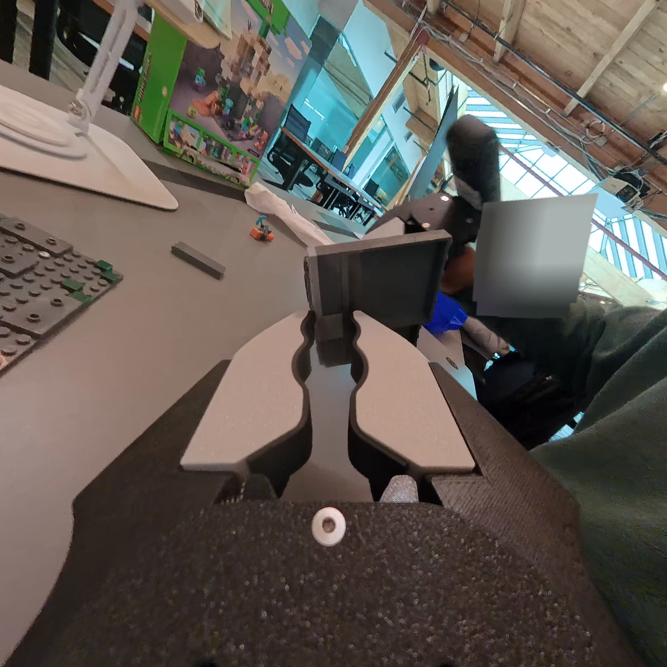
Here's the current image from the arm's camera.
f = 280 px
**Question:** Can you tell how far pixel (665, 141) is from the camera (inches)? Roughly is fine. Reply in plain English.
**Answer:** Along the camera's viewing axis, pixel (665, 141) is 132 in out.

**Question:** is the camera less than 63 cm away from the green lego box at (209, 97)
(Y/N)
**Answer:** Y

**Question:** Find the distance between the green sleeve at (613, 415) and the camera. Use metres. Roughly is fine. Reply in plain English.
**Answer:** Relative to the camera, the green sleeve at (613, 415) sits at a depth of 0.25 m.

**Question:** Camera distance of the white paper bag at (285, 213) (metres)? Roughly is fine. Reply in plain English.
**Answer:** The white paper bag at (285, 213) lies at roughly 0.52 m from the camera.

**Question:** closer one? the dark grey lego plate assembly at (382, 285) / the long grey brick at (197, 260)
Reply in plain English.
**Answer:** Depth-wise, of the dark grey lego plate assembly at (382, 285) and the long grey brick at (197, 260), the nearer is the dark grey lego plate assembly.

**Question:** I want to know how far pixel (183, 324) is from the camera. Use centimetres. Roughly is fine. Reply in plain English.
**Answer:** Looking through the camera, pixel (183, 324) is about 21 cm away.

